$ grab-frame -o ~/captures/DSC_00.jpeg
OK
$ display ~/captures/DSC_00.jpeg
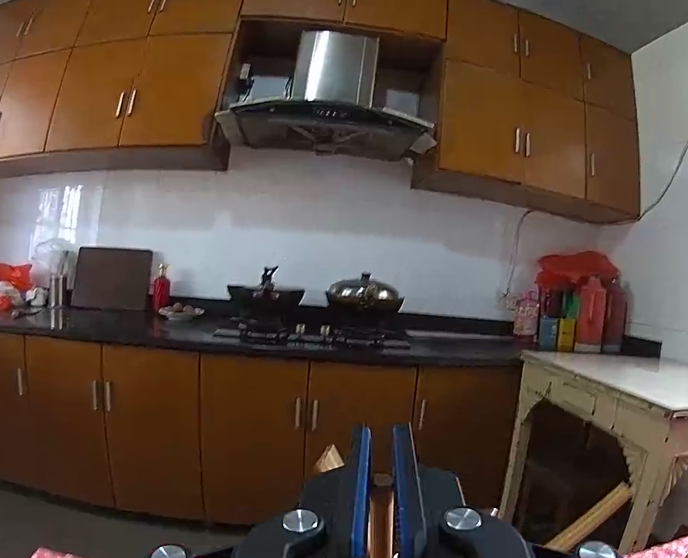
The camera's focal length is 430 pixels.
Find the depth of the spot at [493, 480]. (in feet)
4.8
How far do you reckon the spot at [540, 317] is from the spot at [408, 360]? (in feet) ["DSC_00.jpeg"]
2.9
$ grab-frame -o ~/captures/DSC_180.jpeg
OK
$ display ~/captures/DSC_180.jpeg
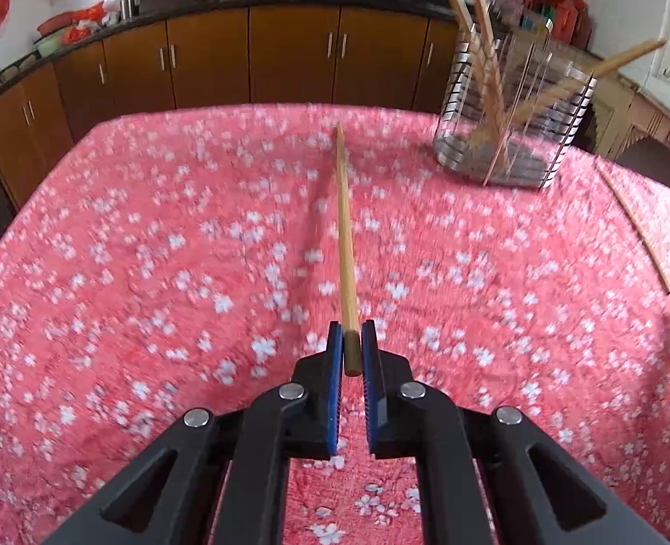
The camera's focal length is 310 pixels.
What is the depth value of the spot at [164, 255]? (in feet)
0.6
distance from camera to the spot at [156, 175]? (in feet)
0.7
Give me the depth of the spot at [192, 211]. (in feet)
0.7
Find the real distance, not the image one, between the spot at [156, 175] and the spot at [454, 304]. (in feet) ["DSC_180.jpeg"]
0.8
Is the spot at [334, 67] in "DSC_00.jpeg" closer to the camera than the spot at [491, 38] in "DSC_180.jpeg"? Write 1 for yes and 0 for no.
0
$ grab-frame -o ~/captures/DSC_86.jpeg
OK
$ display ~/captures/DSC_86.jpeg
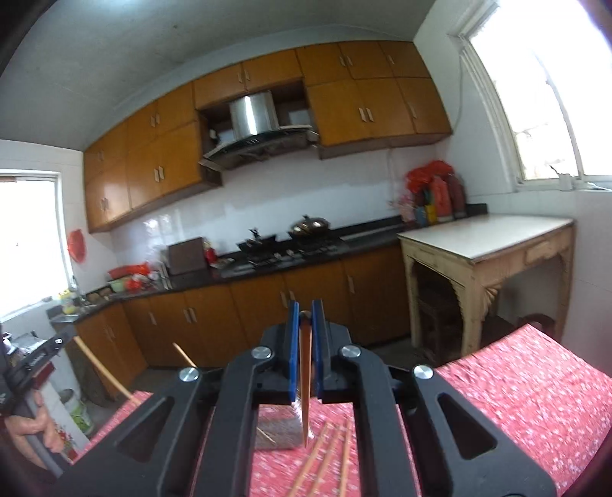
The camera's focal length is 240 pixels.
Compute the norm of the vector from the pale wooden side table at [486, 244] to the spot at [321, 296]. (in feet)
3.3
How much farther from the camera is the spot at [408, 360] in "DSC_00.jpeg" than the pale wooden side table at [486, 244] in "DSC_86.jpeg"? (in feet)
2.5
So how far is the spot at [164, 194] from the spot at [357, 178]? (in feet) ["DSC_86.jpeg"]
5.3
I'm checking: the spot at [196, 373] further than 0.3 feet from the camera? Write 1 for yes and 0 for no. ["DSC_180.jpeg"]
1
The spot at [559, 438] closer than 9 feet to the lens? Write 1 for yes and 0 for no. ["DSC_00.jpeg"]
1
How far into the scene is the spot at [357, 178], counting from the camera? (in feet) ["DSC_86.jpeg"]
6.2
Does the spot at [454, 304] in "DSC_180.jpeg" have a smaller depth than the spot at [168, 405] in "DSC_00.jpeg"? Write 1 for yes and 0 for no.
1
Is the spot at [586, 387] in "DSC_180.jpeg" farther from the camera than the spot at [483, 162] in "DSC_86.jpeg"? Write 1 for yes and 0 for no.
0
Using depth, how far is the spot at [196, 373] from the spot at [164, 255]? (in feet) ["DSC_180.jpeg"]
0.3
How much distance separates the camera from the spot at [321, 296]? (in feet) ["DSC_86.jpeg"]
4.8
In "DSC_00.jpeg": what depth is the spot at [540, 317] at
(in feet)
6.3
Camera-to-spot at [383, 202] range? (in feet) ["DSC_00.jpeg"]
6.5
